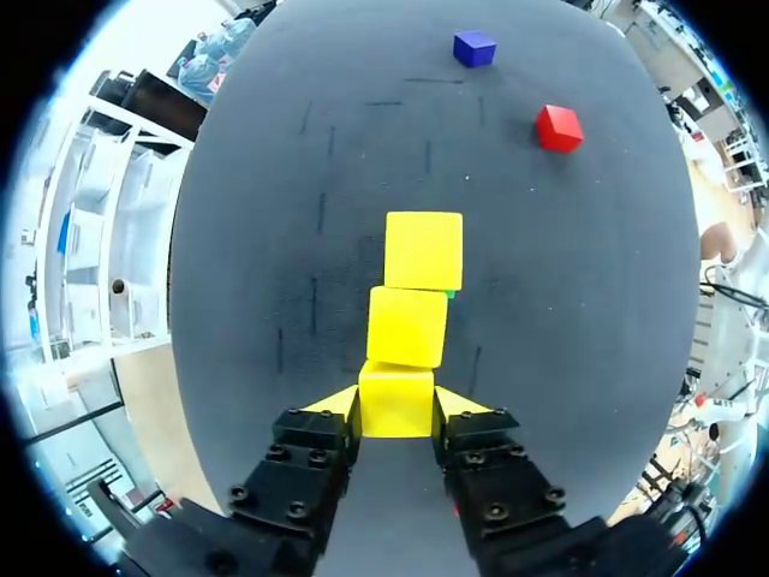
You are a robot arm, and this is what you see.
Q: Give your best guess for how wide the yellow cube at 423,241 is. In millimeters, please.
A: 29 mm
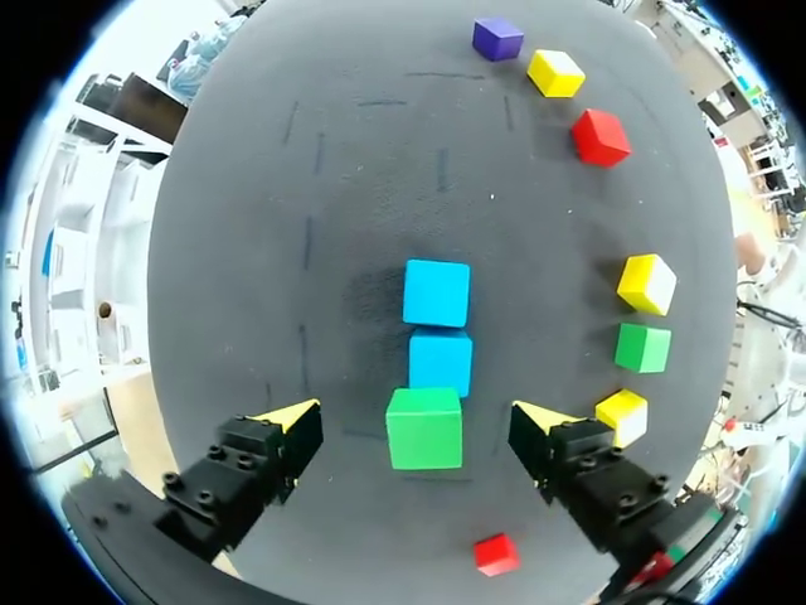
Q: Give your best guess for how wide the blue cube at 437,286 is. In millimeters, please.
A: 31 mm
